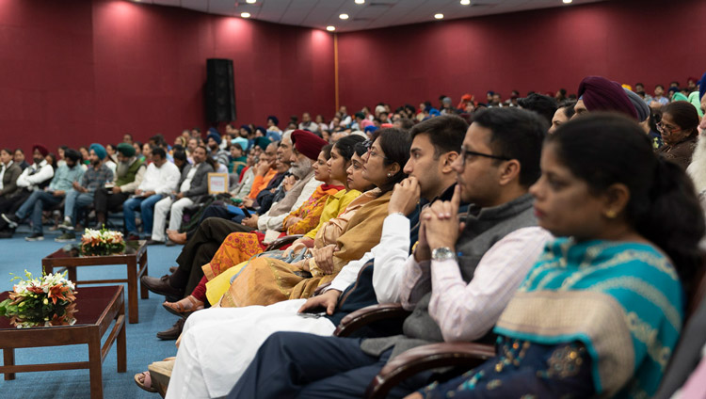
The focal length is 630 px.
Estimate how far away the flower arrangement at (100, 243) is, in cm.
439.5
